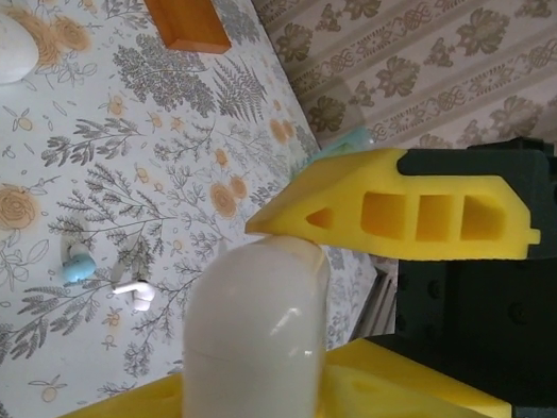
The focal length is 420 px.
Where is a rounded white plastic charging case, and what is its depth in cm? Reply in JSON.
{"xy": [254, 344], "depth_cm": 5.7}
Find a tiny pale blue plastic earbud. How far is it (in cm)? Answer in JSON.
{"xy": [77, 266], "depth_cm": 26.6}
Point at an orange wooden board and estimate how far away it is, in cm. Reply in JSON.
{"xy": [180, 13], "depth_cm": 46.6}
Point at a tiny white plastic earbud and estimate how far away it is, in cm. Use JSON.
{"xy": [134, 293], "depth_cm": 31.2}
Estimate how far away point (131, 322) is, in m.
0.301
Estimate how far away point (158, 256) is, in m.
0.344
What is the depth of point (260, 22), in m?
0.704
